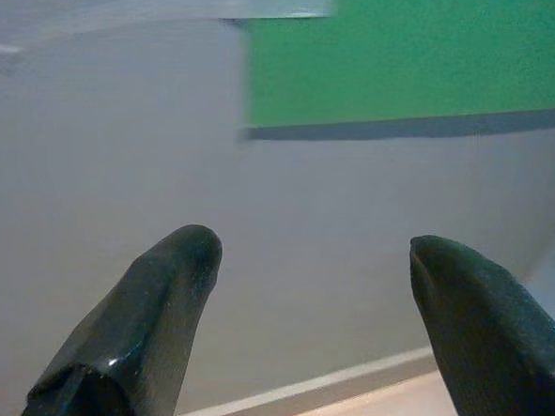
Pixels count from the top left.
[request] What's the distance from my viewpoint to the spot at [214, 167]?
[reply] 35.9 centimetres
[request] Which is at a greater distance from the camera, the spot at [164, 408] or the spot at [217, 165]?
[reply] The spot at [217, 165]
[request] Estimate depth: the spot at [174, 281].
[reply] 7.2 centimetres
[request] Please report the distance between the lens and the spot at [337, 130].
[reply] 37.1 centimetres
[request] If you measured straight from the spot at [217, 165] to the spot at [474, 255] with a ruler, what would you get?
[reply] 29.8 centimetres
